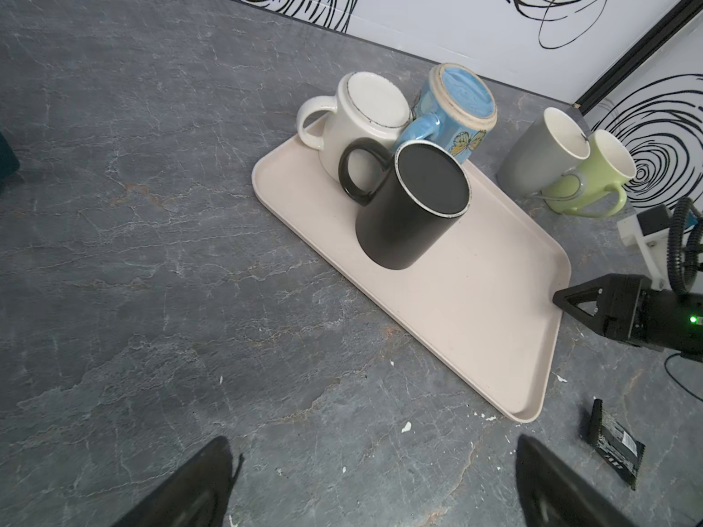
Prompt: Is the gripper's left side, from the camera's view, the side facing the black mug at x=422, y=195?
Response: no

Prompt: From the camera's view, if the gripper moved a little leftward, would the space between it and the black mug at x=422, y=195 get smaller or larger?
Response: larger

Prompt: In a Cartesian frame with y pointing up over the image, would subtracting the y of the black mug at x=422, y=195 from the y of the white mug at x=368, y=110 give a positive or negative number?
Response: positive

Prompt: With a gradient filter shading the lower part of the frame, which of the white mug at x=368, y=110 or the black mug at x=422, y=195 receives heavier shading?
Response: the black mug

